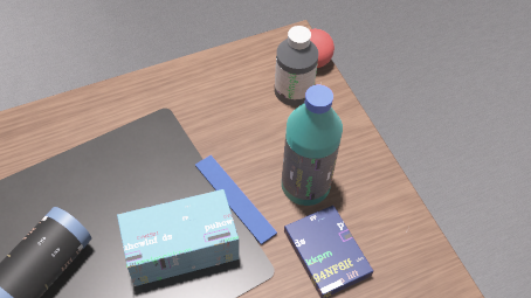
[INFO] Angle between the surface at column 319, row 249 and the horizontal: 0 deg
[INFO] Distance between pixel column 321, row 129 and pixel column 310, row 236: 152 millimetres
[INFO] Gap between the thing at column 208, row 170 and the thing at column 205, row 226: 8 millimetres
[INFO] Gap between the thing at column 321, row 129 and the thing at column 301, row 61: 97 millimetres
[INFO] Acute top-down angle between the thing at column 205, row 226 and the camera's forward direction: 71 deg
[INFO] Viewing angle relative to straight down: 34 deg
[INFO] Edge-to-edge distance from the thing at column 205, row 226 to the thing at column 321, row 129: 81 millimetres
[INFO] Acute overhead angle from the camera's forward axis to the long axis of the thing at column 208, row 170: 40 deg
